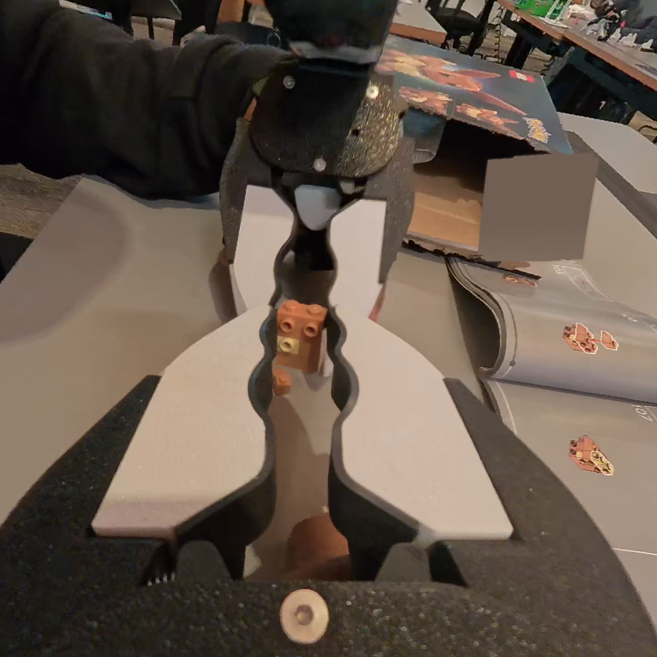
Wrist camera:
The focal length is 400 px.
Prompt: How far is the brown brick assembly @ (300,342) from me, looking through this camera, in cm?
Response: 13.9 centimetres.

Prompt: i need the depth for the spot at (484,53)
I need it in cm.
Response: 414.8 centimetres.

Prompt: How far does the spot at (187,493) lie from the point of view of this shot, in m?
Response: 0.066 metres.

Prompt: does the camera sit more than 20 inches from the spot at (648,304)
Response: No.

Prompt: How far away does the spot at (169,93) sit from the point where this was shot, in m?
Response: 0.286 metres.

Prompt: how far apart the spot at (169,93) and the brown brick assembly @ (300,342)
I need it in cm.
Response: 24.9 centimetres.

